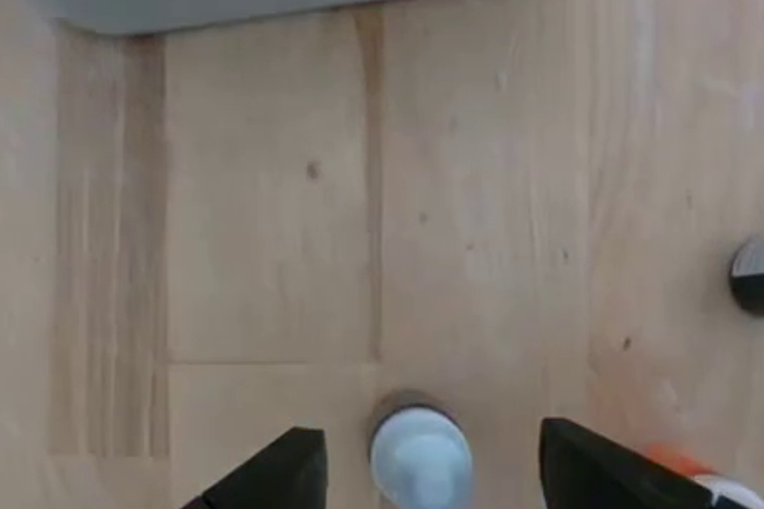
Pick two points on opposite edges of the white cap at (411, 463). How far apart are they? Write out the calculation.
Real size ~ 2.0 cm
Opposite edges: (373, 463), (471, 463)
Size in the image = 471 - 373 = 98 px
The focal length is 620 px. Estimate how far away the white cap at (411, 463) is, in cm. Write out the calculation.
Distance from the camera = focal length * real size / size in the image = 620 * 2.0 / 98 = 12.7 cm
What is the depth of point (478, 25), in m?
0.137
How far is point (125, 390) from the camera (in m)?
0.137
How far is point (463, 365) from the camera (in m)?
0.138
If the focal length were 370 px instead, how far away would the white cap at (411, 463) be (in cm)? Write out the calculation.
Distance from the camera = focal length * real size / size in the image = 370 * 2.0 / 98 = 7.6 cm
